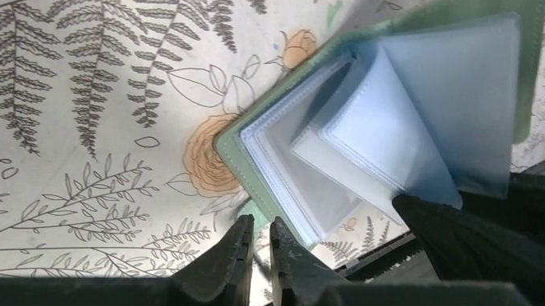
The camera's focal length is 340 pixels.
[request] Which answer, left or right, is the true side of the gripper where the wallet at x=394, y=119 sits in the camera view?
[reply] Right
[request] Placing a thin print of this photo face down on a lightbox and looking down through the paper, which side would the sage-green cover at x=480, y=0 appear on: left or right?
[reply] Left
